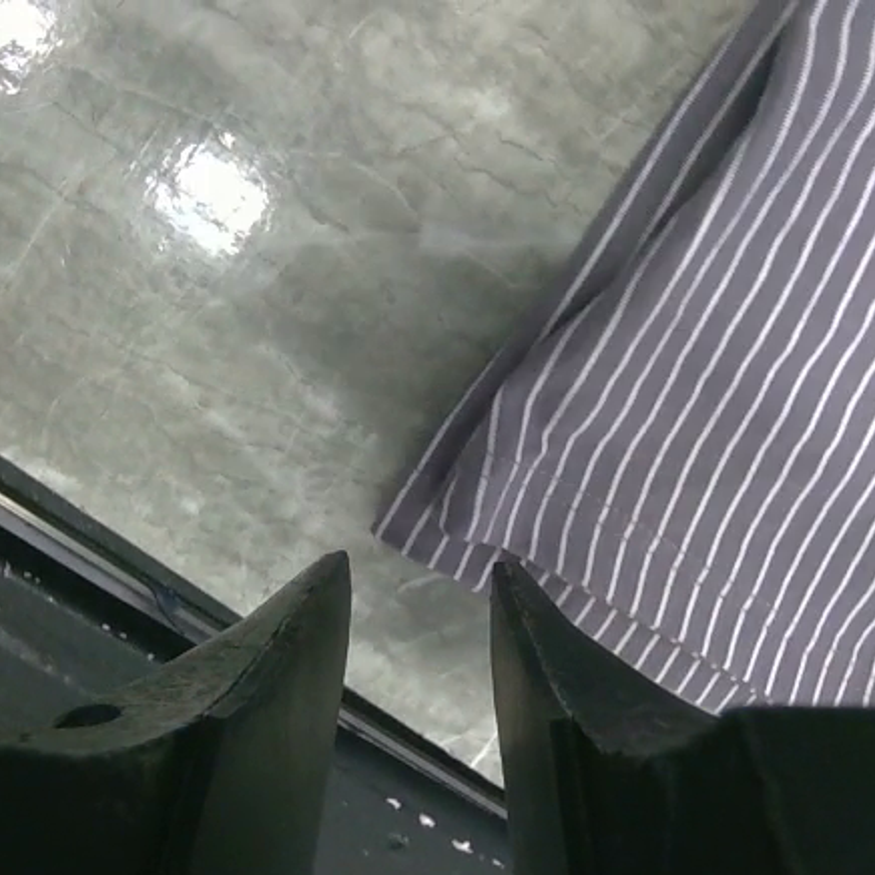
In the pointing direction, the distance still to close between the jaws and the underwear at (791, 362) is 0.039 m.
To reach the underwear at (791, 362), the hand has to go right.
